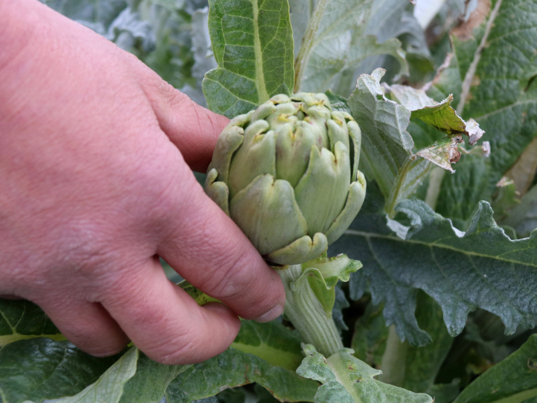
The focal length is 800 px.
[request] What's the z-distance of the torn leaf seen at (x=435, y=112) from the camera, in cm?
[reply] ~33.3 centimetres.
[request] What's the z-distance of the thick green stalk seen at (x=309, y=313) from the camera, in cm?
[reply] ~34.6 centimetres.
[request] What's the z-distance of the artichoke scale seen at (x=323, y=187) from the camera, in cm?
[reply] ~28.4 centimetres.
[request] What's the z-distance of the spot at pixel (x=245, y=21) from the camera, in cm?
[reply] ~33.8 centimetres.
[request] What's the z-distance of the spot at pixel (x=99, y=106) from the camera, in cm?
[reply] ~27.1 centimetres.
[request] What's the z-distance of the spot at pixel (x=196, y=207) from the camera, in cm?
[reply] ~27.9 centimetres.
